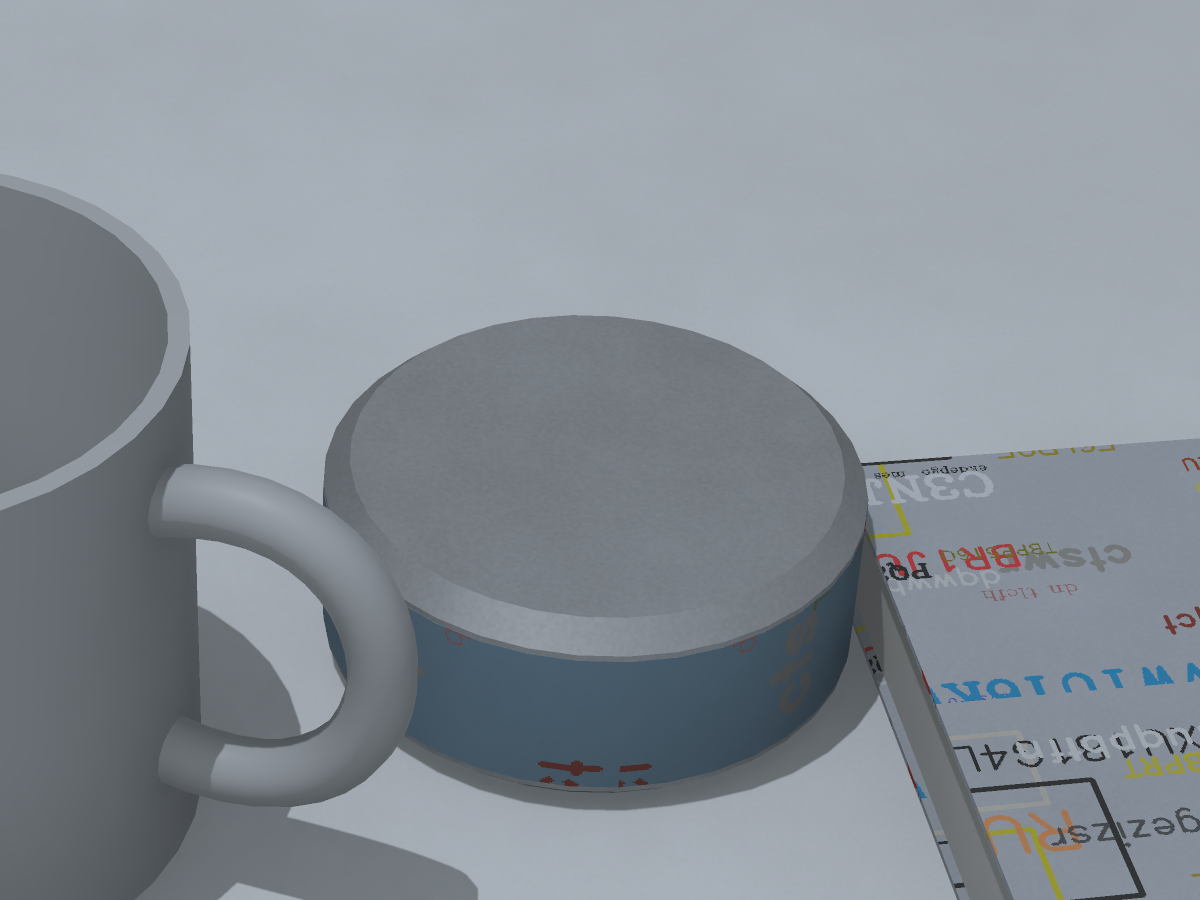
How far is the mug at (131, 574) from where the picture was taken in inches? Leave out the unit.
17.2

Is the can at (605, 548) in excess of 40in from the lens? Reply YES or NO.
NO

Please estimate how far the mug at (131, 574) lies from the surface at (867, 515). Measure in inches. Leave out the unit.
5.3

